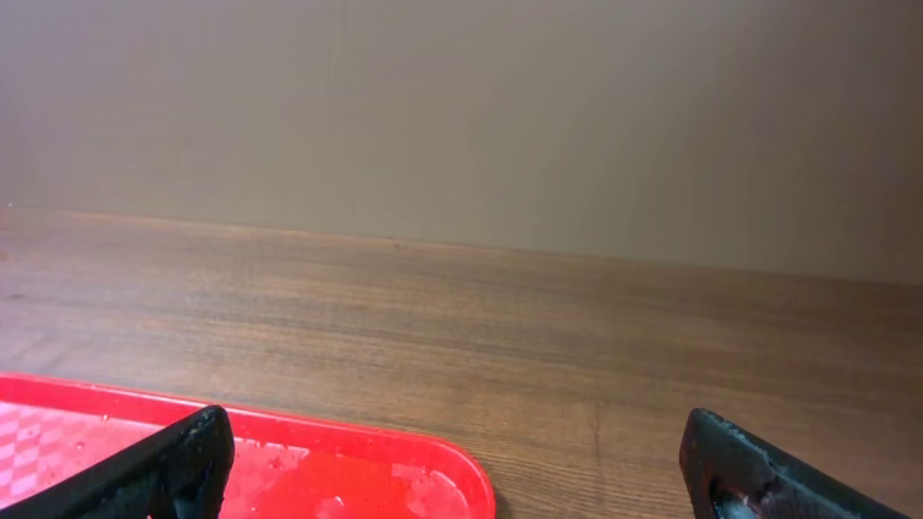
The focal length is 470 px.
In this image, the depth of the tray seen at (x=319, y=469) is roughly 29.8 centimetres.
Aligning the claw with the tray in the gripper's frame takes 8.9 centimetres left and 17.5 centimetres down.
